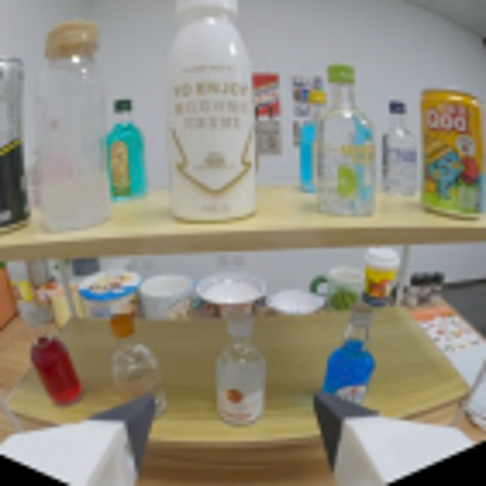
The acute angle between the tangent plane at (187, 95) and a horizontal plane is 88°.
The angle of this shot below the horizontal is 18°.
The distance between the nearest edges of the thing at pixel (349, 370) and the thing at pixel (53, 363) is 21.6cm.
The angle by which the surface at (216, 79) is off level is 86°.
